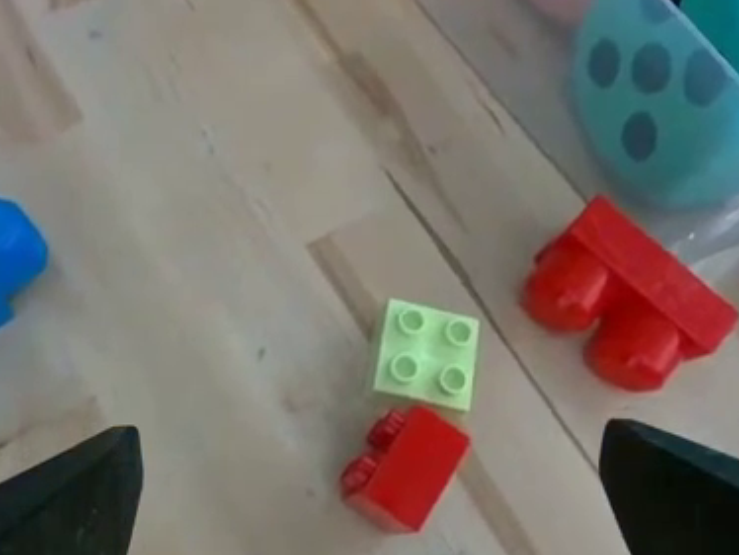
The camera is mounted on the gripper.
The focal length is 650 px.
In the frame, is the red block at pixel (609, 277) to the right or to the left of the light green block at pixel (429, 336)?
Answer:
right
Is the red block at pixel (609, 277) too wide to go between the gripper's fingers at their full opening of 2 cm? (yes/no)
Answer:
yes
